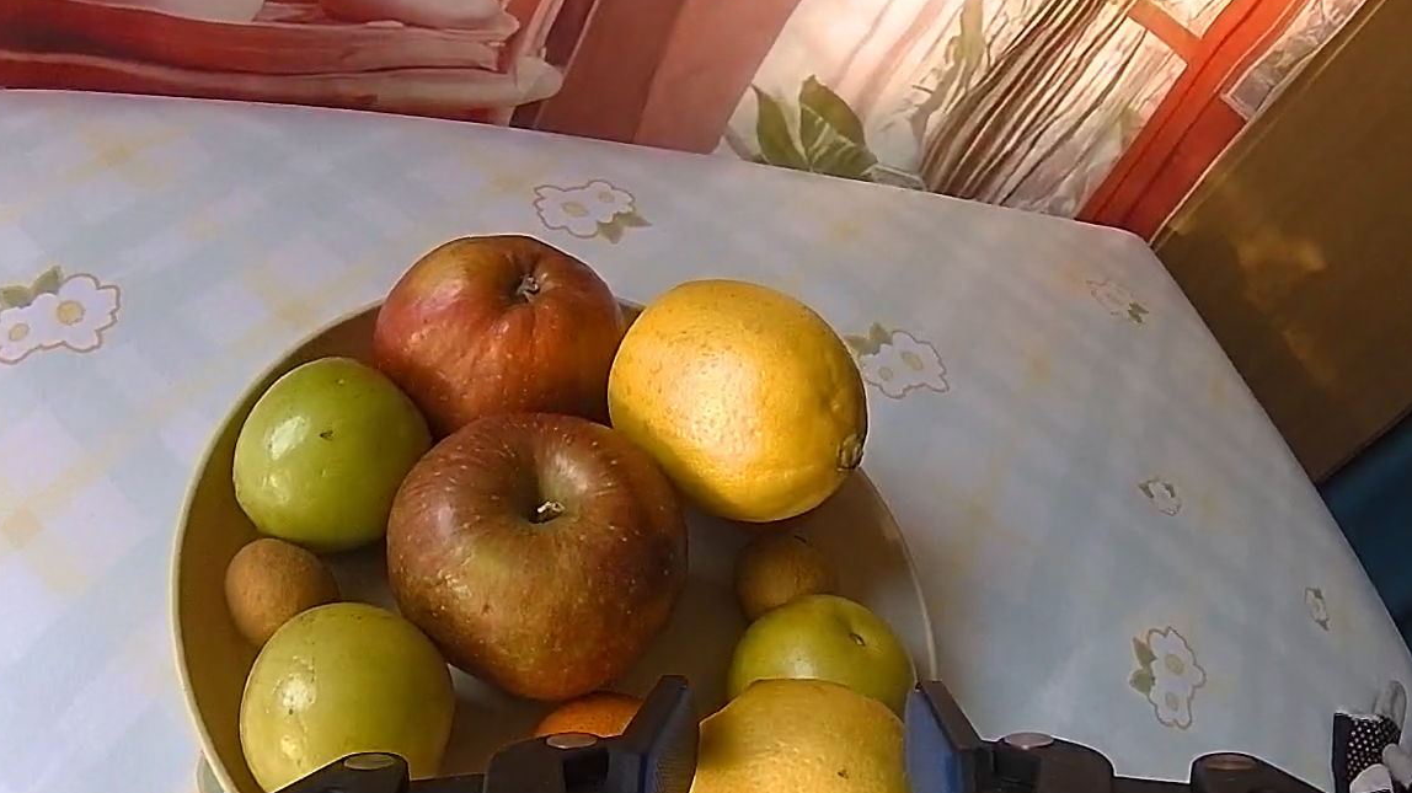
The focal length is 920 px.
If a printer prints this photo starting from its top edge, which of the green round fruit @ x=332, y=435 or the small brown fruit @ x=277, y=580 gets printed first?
The green round fruit.

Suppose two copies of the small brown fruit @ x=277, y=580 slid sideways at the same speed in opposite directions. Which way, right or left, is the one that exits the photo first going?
Left.

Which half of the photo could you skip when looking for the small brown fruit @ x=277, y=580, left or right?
Right.

